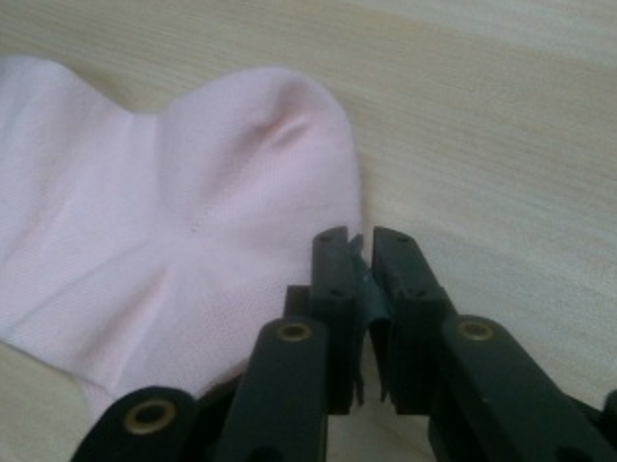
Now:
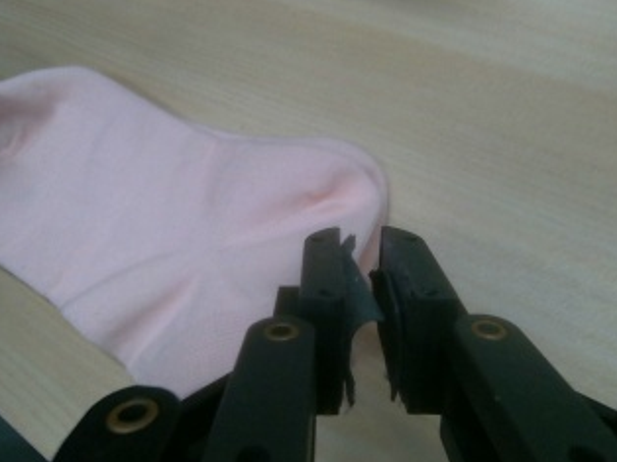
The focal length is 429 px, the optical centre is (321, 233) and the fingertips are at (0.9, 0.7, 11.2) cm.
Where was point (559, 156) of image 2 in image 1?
[538, 133]
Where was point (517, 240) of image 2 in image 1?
[498, 229]
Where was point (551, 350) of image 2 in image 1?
[539, 352]
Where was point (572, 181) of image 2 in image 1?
[555, 161]
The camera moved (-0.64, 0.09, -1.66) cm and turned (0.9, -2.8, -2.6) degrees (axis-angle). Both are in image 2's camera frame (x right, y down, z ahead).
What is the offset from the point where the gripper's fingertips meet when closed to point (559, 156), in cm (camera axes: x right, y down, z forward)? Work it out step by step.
Match in image 1: (538, 133)
Lens distortion: small
With the camera's turn undone = (538, 133) rotated by (-0.9, 2.8, 2.6) degrees = (569, 148)
Shift in x = 569 - 559 = 10 px
Pixels from centre = 569 - 321 = 248 px
Depth = (focal length * move right - pixels from centre * move ahead) / shift = (429 * (-0.64) - 248 * (-1.66)) / 10 = (-274.56 - (-411.68)) / 10 = 137.12 / 10 = 13.7 cm
Right of the camera = (x - centre x) * depth / focal length = (559 - 321) * 13.7 / 429 = 7.6 cm
Down from the camera = (y - centre y) * depth / focal length = (156 - 233) * 13.7 / 429 = -2.5 cm
From the fingertips = (right, down, depth) - fingertips = (7.6, -2.5, 13.7) - (0.9, 0.7, 11.2) = (6.7, -3.2, 2.5) cm
Between the fingers? no
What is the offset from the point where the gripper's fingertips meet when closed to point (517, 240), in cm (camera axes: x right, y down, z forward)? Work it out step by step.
Match in image 1: (498, 229)
Lens distortion: small
With the camera's turn undone = (498, 229) rotated by (-0.9, 2.8, 2.6) degrees = (523, 244)
Shift in x = 523 - 517 = 6 px, too small to triangulate
Estimated depth: about 12.9 cm
Right of the camera = (x - centre x) * depth / focal length = (517 - 321) * 12.9 / 429 = 5.9 cm
Down from the camera = (y - centre y) * depth / focal length = (240 - 233) * 12.9 / 429 = 0.2 cm
From the fingertips = (right, down, depth) - fingertips = (5.9, 0.2, 12.9) - (0.9, 0.7, 11.2) = (5.0, -0.5, 1.7) cm
Between the fingers? no
